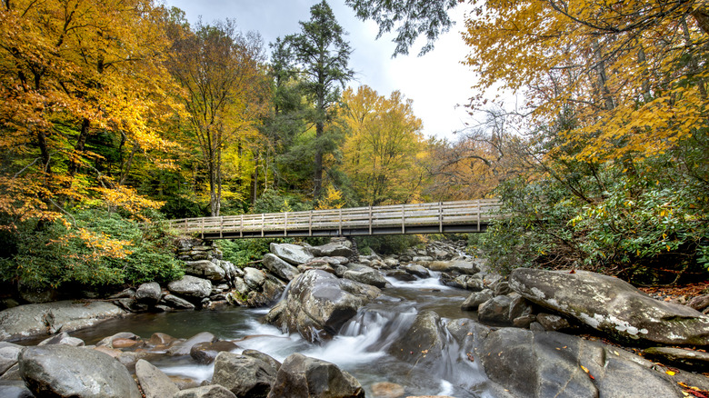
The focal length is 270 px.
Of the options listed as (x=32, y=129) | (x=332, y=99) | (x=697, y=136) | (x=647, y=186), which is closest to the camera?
(x=697, y=136)

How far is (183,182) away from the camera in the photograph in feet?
63.7

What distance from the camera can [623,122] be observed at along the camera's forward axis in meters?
5.01

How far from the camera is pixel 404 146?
66.2 feet

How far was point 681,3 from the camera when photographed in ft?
9.60

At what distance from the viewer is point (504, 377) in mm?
4039

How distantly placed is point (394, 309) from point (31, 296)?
1048cm

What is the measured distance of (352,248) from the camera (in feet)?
57.5

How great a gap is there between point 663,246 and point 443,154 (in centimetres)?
1334

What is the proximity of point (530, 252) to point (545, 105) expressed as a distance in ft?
10.8

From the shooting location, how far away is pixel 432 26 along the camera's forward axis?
5992 mm

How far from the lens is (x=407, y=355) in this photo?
18.0 ft

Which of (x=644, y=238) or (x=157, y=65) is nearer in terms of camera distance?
(x=644, y=238)

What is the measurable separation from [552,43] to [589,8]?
1.70m

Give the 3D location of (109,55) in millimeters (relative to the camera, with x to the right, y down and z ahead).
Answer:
(-7242, -4232, 7992)

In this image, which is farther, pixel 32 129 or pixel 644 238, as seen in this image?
pixel 32 129

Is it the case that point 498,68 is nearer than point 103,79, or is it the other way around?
point 498,68

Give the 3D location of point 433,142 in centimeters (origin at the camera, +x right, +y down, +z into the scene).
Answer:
(827, -598, 2844)

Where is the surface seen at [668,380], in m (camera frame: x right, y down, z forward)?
(3.36, 1.94, 2.89)

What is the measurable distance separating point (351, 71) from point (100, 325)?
66.7ft

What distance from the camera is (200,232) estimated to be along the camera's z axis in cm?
1477

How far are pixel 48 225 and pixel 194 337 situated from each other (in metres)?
6.04

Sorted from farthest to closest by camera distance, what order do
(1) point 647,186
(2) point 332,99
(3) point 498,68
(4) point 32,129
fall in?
(2) point 332,99 → (4) point 32,129 → (3) point 498,68 → (1) point 647,186
